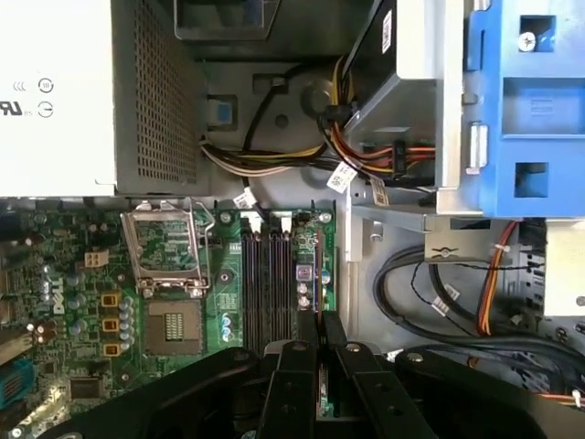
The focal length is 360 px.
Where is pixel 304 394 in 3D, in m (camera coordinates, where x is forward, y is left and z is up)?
(0.088, -0.003, -0.042)

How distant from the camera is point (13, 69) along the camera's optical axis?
0.114 m

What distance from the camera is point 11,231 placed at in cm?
24.5

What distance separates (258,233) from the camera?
25.1cm

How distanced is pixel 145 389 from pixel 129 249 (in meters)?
0.172

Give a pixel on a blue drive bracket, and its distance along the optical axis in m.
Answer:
[525, 100], 0.114 m

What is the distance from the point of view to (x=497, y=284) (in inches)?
11.42

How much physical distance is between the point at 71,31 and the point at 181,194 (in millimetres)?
94

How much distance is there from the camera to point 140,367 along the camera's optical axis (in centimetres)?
26.8

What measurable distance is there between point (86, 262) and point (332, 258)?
173 mm

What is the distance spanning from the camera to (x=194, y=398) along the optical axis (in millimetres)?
92

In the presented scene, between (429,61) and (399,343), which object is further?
(399,343)

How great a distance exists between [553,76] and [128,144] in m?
0.138

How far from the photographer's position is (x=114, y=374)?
268 mm

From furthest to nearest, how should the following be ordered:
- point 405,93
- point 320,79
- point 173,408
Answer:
point 320,79
point 405,93
point 173,408

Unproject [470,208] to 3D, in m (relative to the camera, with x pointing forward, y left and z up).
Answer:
(0.119, -0.059, 0.005)

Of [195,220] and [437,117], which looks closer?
[437,117]

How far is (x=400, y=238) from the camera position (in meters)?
0.280
